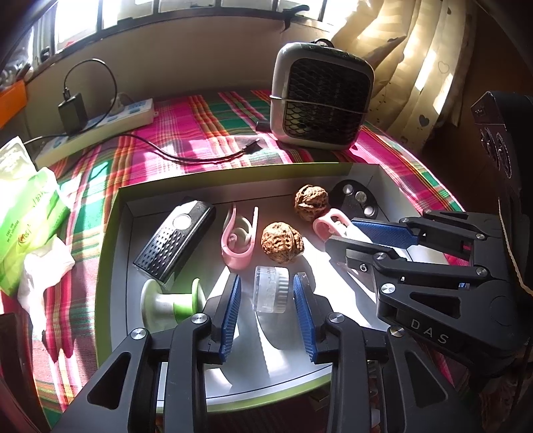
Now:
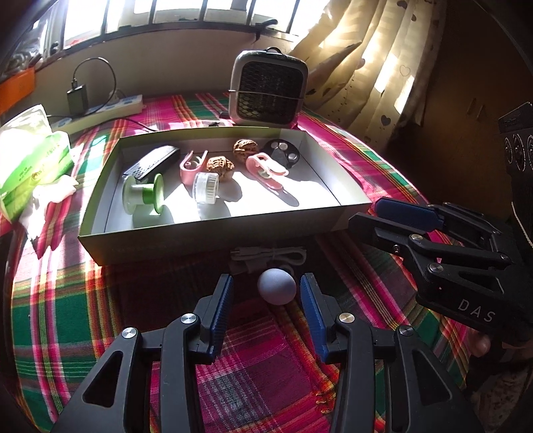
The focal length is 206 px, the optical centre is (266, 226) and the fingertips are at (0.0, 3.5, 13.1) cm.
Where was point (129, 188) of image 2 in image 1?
[153, 307]
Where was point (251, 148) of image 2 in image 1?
[320, 202]
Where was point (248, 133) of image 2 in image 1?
[310, 172]
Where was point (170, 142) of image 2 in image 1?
[200, 191]
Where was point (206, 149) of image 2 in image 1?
[255, 204]
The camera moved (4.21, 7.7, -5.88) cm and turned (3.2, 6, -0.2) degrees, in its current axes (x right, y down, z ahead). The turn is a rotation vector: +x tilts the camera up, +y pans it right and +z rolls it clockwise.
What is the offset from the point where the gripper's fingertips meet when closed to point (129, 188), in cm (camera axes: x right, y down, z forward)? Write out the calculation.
In image 1: (153, 307)
Lens distortion: too large to triangulate
Depth ≈ 13.4 cm
Right of the camera ≈ -10.7 cm
Down from the camera ≈ -3.0 cm
Offset = (right, down, depth) - fingertips = (-10.7, -3.0, 13.4) - (0.0, 3.5, 13.1) = (-10.7, -6.5, 0.3) cm
If I closed now, would that point be between the fingertips? no
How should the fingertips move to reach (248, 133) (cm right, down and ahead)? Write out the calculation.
In image 1: (310, 172)
Lens distortion: too large to triangulate
Depth ≈ 23.2 cm
Right of the camera ≈ -2.2 cm
Down from the camera ≈ -11.4 cm
Offset = (right, down, depth) - fingertips = (-2.2, -11.4, 23.2) - (0.0, 3.5, 13.1) = (-2.2, -14.9, 10.1) cm
If I closed now, would that point be between the fingertips? no
